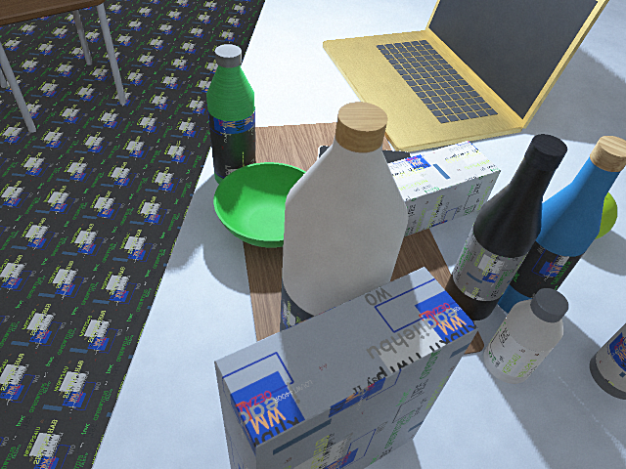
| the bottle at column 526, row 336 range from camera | 47.6cm. |
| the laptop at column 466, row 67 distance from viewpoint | 94.5cm. |
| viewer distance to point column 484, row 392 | 52.4cm. |
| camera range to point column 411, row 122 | 82.0cm. |
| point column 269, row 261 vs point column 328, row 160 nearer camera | Point column 328, row 160. |
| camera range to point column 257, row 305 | 57.3cm. |
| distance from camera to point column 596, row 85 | 96.8cm. |
